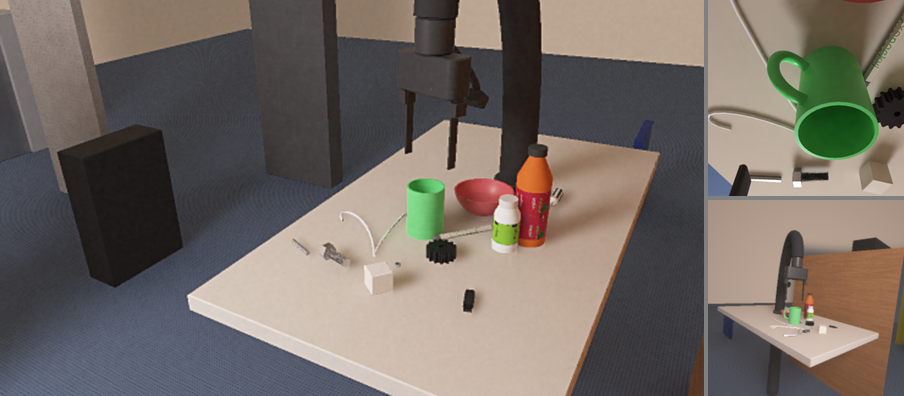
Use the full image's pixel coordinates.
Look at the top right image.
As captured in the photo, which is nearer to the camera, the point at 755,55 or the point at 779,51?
the point at 779,51

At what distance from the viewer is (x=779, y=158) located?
1.107 feet

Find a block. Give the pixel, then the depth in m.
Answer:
(875, 177), 0.310 m

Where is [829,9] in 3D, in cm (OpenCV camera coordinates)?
(2.2, -8.1, 19.6)

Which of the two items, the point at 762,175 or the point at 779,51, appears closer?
the point at 779,51

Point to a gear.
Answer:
(895,108)

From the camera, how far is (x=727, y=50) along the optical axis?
0.227 metres

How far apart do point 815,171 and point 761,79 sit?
19.1 centimetres

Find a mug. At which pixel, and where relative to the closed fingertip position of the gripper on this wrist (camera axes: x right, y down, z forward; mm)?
[824, 88], offset (-1, -52, 34)

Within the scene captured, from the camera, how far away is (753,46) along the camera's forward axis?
0.730ft

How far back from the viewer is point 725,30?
0.699 ft

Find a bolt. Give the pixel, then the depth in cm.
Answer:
[807,177], 34.0 cm

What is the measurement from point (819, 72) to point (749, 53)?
87 mm

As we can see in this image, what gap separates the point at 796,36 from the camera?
0.214 meters

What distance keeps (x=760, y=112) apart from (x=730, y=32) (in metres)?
0.104

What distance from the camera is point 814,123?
212 millimetres

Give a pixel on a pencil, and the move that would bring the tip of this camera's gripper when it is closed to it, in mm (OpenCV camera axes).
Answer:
[892,39], offset (67, -101, 73)

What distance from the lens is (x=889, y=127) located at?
260 mm

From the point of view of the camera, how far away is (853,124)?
8.13 inches

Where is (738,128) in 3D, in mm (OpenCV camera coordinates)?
(-91, 41, 298)

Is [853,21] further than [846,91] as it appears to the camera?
Yes

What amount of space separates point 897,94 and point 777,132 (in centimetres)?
16.5
